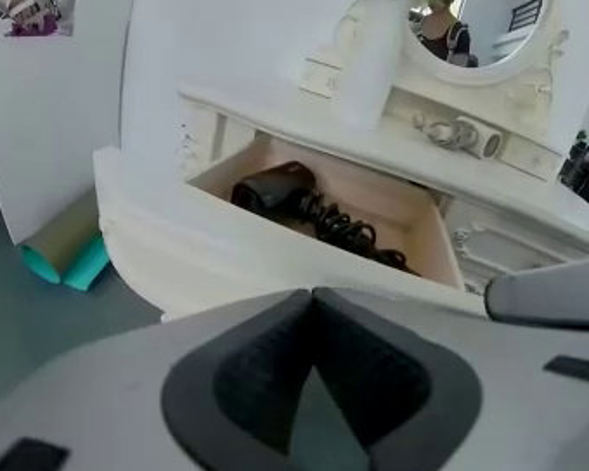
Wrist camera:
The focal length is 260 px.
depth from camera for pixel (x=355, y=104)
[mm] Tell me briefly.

Close to 352 mm.

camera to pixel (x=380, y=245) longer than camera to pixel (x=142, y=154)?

No.

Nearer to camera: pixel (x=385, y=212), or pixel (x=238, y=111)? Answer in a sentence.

It looks like pixel (x=238, y=111) is nearer.

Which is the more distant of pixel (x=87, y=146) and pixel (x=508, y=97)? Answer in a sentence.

Pixel (x=87, y=146) sits farther back.

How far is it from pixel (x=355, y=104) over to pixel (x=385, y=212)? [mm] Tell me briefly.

193 mm

